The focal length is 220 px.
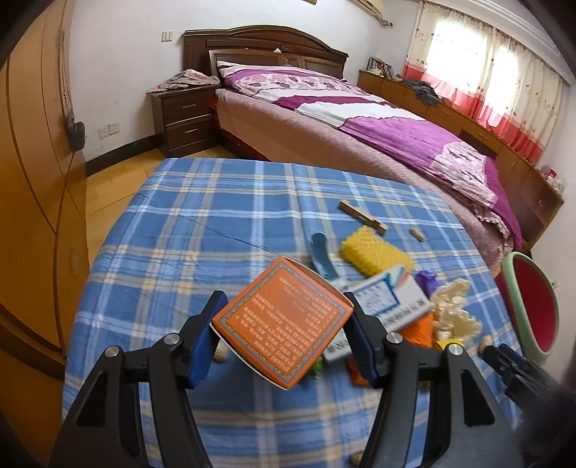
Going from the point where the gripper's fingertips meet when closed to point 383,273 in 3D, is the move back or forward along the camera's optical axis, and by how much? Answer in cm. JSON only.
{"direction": "forward", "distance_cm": 3.8}

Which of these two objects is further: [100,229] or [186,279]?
[100,229]

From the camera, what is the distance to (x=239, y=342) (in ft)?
0.27

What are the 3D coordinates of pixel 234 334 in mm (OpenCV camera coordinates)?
(-21, 40, 83)

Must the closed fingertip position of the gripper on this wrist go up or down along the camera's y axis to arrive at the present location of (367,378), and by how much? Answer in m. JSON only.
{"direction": "down", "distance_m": 0.018}

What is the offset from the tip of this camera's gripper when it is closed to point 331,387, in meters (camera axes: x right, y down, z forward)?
(0.036, 0.083, 0.012)

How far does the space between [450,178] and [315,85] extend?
4.893 feet

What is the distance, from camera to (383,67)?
2385 millimetres

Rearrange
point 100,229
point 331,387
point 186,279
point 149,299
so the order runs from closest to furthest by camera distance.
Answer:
point 331,387 < point 149,299 < point 186,279 < point 100,229

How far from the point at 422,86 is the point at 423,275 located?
3250 mm

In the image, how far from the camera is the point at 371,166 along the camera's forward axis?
0.76m

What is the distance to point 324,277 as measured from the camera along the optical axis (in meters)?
0.21

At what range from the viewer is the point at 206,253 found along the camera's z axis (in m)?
0.22

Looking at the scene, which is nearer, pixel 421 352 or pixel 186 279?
pixel 421 352

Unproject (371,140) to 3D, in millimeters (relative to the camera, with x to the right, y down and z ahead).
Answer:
(351, -397, 796)

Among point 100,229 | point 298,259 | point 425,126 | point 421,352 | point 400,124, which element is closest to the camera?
point 421,352

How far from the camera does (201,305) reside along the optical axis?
0.579 feet

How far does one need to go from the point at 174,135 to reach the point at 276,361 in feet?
5.29

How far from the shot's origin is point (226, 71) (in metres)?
1.29

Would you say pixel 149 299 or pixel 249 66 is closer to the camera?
pixel 149 299

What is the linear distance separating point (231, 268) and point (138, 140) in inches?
70.88

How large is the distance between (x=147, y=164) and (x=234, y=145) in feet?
2.22

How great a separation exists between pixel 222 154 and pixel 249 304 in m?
1.59

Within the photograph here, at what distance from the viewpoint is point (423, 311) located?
0.13 meters

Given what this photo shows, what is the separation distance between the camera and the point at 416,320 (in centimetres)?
13.6

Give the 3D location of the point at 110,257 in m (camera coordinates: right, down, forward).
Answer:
(-0.191, 0.021, 0.185)

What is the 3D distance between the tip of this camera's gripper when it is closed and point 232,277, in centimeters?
8.7
